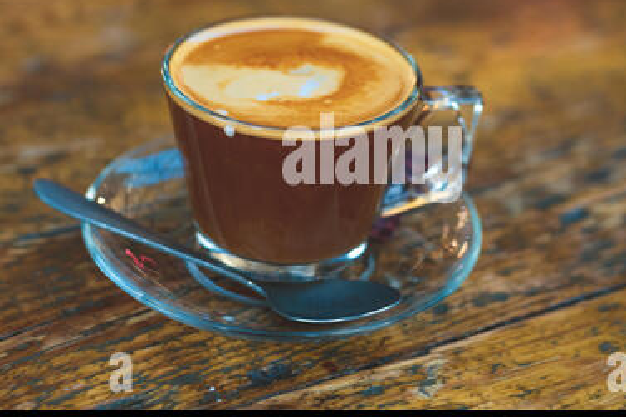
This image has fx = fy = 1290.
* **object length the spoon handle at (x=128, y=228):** 8.5 cm
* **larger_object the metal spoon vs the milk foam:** The metal spoon
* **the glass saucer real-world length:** 13.3 cm
